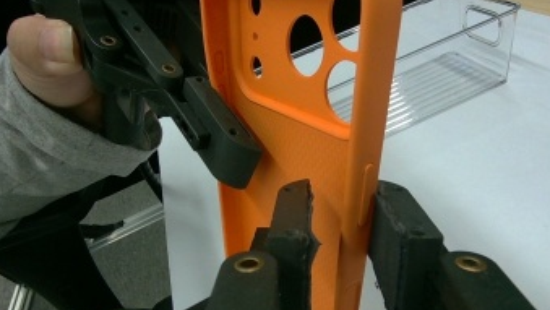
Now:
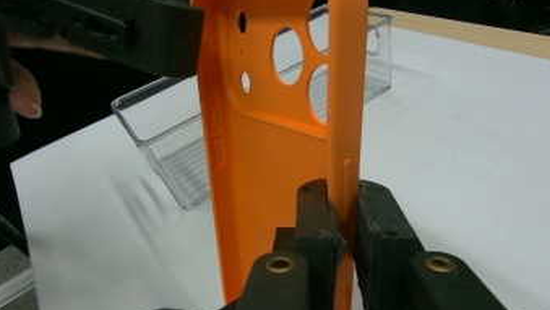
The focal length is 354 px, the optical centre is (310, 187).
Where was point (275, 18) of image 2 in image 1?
moved
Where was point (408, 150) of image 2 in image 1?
[511, 153]
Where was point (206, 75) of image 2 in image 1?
moved
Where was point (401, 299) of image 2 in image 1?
on the gripper
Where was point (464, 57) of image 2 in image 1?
out of view
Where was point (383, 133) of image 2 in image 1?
[487, 132]
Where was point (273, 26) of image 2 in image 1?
moved
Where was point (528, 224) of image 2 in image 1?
out of view
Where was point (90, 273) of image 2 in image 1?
[204, 220]
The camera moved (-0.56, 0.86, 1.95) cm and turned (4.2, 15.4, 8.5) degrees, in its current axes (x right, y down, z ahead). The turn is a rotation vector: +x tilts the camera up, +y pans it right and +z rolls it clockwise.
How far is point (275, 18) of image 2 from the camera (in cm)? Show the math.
Match in image 1: it moved, so can't triangulate
Depth by eye ≈ 9.5 cm
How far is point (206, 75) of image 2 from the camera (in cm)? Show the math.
Match in image 1: it moved, so can't triangulate
Depth by eye ≈ 11.4 cm
